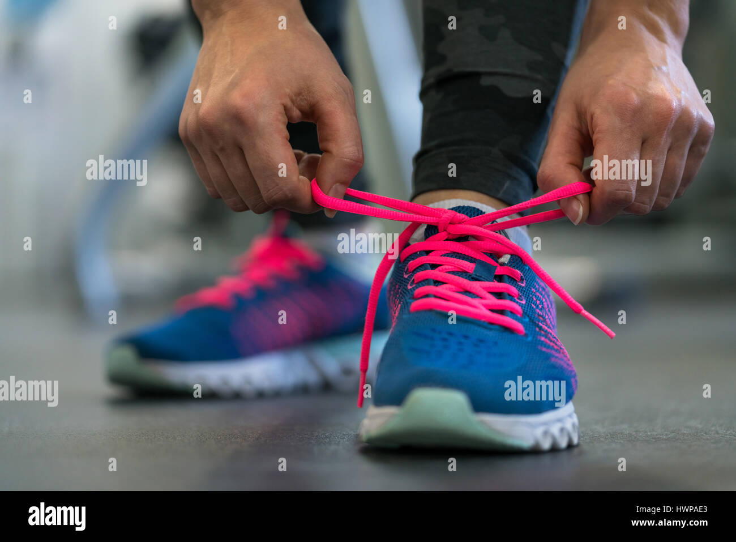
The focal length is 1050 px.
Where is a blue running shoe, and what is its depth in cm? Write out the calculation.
Pixel: (470, 333)
Endpoints: (445, 203), (490, 448)
Size in the image = √((490 − 445)² + (448 − 203)²) = 249 px
Actual size ≈ 12.5 cm
Distance from the camera = focal length × actual size / size in the image = 1050 × 12.5 / 249 = 52.7 cm
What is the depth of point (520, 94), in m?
0.598
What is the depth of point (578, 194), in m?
0.520
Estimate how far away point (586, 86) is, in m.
0.533
